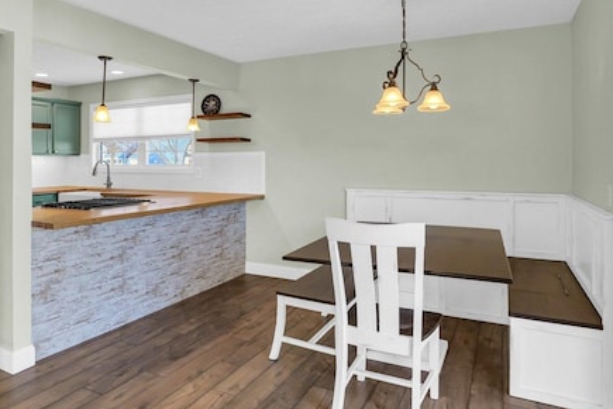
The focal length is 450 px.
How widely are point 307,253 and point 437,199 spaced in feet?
6.14

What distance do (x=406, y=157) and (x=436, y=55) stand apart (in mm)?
927

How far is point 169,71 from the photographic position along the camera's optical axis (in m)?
3.90

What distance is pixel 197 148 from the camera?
5.21 meters

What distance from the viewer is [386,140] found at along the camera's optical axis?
4.34m

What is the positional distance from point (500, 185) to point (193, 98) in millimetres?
3179

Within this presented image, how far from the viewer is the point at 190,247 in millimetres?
4133

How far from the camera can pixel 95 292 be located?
3123mm

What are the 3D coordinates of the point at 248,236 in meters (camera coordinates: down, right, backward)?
(0.35, -0.66, -5.06)

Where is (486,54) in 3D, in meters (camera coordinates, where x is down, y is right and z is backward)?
(-1.27, 1.50, -3.95)

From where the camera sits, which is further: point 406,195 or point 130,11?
point 406,195

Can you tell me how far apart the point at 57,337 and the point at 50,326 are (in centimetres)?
10

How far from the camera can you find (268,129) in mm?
4854

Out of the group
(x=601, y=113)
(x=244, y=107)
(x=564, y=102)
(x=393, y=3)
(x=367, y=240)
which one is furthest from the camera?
(x=244, y=107)

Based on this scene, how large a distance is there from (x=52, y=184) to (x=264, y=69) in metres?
3.65

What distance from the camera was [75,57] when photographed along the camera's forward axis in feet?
14.5

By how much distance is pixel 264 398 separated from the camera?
8.16ft

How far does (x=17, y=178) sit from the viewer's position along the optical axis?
2471 millimetres

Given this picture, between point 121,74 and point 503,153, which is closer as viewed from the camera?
point 503,153

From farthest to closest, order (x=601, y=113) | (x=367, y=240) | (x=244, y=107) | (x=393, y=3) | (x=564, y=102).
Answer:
(x=244, y=107) → (x=564, y=102) → (x=393, y=3) → (x=601, y=113) → (x=367, y=240)

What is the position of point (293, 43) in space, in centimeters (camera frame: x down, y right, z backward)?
(-151, -13, -416)

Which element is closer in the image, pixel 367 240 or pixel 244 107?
pixel 367 240

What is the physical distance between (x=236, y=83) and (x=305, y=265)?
6.93 ft
